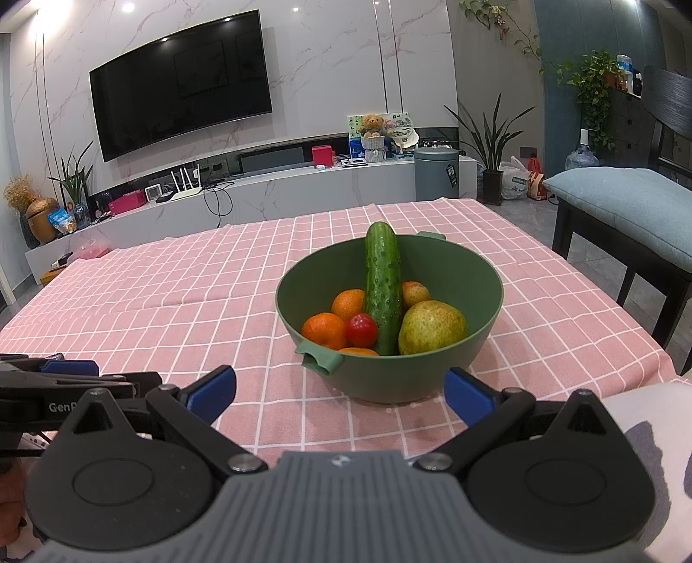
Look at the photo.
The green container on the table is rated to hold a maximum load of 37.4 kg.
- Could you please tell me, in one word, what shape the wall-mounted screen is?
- Rectangular
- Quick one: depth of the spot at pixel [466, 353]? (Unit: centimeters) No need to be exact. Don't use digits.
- Twenty-one centimetres.
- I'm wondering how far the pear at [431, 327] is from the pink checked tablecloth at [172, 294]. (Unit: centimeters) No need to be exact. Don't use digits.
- Forty centimetres.
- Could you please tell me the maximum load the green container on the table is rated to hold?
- The green container is rated to hold a maximum load of 37.4 kg.
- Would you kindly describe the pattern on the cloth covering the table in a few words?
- White grid lines on pink
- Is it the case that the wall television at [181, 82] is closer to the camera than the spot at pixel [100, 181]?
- Yes.
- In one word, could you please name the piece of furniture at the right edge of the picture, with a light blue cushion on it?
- Chair
